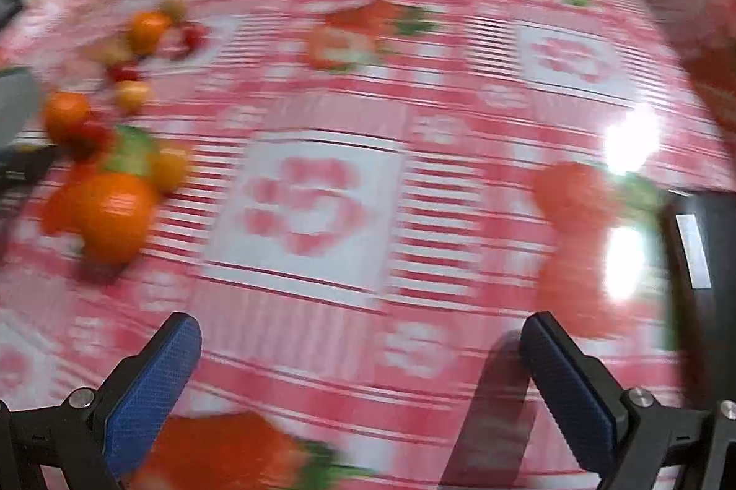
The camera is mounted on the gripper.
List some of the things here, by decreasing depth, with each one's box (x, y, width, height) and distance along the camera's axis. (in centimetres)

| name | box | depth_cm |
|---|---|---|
| orange fruit | [128, 11, 44, 45] | 21.7 |
| small red fruit | [182, 23, 27, 29] | 21.5 |
| small red fruit | [107, 63, 34, 21] | 20.0 |
| orange fruit | [115, 81, 36, 33] | 18.7 |
| small red fruit | [74, 115, 40, 41] | 17.5 |
| orange fruit | [43, 92, 49, 53] | 16.5 |
| orange fruit | [149, 142, 41, 52] | 15.0 |
| orange fruit | [75, 171, 82, 94] | 12.4 |
| blue plastic object | [527, 317, 90, 159] | 6.3 |
| blue plastic object | [103, 314, 99, 165] | 6.2 |

